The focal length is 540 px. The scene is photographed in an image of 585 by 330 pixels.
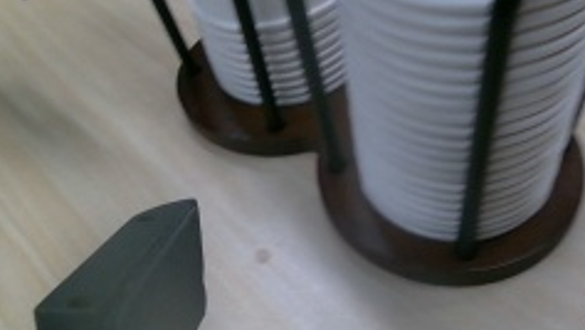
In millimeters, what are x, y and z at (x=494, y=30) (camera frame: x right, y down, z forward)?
(43, -29, 111)

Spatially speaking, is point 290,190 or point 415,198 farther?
point 290,190

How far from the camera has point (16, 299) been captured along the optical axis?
0.723ft

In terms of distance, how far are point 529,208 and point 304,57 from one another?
0.306 ft

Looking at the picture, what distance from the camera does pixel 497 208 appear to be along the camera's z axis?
17.0 centimetres

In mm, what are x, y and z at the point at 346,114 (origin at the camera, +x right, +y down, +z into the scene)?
(25, -22, 239)

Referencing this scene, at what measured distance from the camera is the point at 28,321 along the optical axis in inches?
8.35

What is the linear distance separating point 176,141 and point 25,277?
8.6 centimetres

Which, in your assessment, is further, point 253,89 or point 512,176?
point 253,89

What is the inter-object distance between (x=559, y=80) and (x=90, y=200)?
19.8 cm

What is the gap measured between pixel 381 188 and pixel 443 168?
3.2 centimetres

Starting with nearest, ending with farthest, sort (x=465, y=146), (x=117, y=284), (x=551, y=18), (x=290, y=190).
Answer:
(x=117, y=284) < (x=551, y=18) < (x=465, y=146) < (x=290, y=190)

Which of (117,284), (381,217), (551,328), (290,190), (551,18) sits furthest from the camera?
(290,190)

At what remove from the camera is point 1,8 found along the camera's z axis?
373 mm

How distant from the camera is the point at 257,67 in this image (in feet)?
0.710

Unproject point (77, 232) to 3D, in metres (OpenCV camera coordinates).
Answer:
(-0.090, 0.029, 0.237)

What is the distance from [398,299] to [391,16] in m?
0.104

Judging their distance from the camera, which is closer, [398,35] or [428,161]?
[398,35]

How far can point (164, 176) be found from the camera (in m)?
0.249

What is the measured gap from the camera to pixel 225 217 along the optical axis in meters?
0.226

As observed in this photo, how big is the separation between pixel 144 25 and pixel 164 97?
70 millimetres

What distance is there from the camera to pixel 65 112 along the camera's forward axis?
0.292 m

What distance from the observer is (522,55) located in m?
0.124
